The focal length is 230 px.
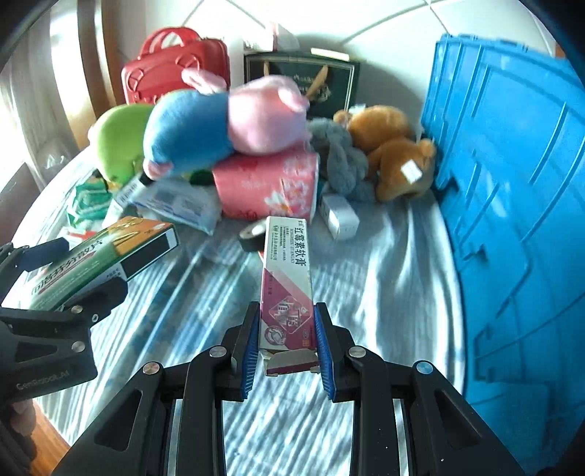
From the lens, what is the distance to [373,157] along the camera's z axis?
283mm

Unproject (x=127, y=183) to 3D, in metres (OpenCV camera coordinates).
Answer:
(-0.207, -0.086, 0.228)

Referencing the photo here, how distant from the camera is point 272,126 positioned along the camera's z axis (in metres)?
0.189

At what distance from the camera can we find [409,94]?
0.462 meters

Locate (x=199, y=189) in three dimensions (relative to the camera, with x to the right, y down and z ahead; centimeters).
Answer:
(-11.0, -7.5, 25.5)

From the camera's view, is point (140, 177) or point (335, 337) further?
point (140, 177)

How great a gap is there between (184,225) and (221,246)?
6.3 cm

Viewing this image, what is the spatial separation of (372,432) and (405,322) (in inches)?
8.05

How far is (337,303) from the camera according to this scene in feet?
0.752

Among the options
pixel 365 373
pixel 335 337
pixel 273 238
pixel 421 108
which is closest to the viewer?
pixel 365 373

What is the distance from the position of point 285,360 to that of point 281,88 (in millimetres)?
223

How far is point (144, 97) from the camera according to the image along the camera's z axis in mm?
398

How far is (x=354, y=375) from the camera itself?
0.070 m

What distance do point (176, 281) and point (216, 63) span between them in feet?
1.680

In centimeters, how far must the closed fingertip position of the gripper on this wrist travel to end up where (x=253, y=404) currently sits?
11.7

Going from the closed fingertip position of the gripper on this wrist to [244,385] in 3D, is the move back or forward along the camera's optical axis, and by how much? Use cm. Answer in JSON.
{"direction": "back", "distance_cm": 6.1}

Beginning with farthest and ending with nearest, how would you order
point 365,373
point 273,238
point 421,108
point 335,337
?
point 421,108 → point 273,238 → point 335,337 → point 365,373

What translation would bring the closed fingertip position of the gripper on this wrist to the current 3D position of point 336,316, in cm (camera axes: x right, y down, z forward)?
(4.8, 3.0, 9.4)

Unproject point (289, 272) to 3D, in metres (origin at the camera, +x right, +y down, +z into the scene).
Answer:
(0.000, 0.012, 0.131)

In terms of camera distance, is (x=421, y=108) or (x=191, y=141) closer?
(x=191, y=141)

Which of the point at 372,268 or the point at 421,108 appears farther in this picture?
the point at 421,108

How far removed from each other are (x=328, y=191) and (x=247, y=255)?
0.417 feet

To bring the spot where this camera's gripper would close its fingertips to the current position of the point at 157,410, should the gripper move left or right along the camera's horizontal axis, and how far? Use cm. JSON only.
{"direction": "left", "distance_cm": 4.3}

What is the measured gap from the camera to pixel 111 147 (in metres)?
0.227

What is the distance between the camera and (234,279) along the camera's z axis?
0.245m

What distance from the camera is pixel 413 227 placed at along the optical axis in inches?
10.64

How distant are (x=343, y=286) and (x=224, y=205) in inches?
6.77
